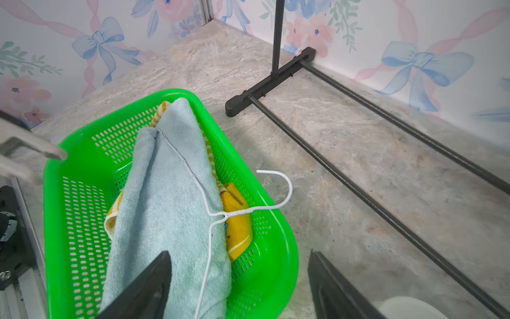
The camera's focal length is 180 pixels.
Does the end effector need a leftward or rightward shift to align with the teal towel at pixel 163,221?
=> My answer: left.
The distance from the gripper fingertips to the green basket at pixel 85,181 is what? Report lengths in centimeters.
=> Around 35.9 cm to the green basket at pixel 85,181.
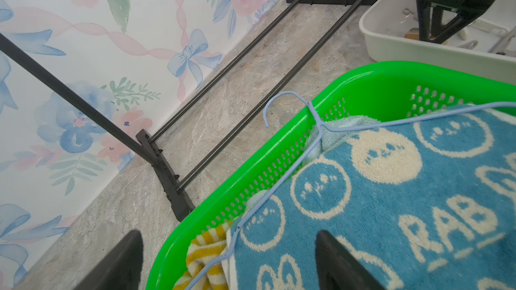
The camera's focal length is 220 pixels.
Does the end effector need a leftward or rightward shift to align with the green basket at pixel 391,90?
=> My answer: right.
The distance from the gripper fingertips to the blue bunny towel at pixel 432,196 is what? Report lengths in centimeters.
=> Around 15.3 cm to the blue bunny towel at pixel 432,196.
